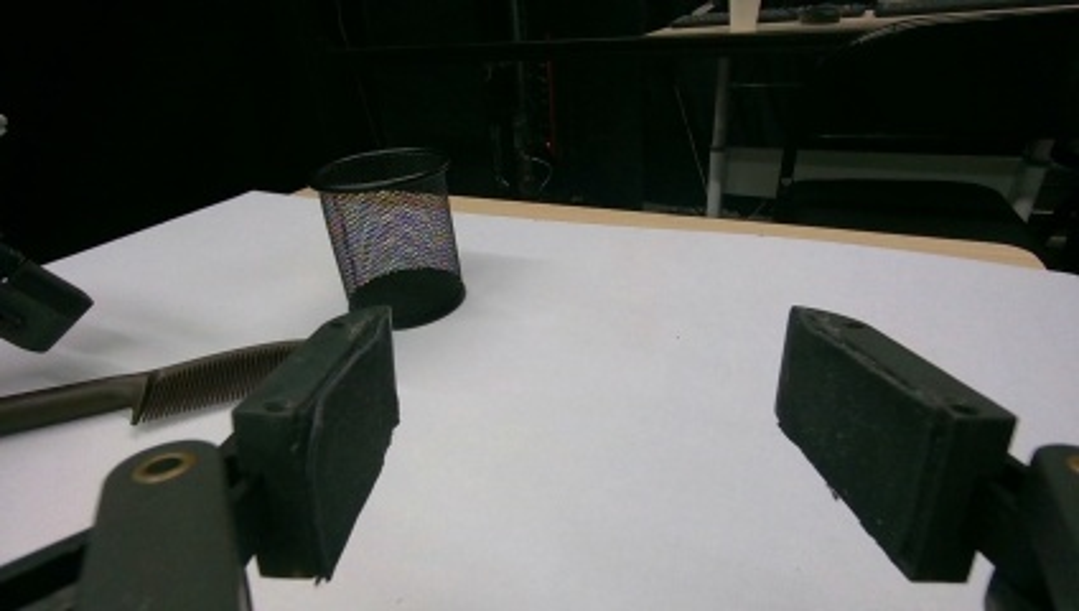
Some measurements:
Q: An instruction says 'move ___ from the cup to reach the comb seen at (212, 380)' in the camera's view. Which word would make it wrong, left or right?
a. right
b. left
A: a
Q: Scanning the photo bottom row first and moving up, which gets encountered later, the comb or the cup?
a. the cup
b. the comb
A: a
Q: Were the photo printed and hung upside down on a wall, which of the comb or the cup would be seen nearer the ceiling?
a. the comb
b. the cup
A: a
Q: If the cup is handed over to where the comb sits, which way does it travel in the image, left or right?
a. right
b. left
A: b
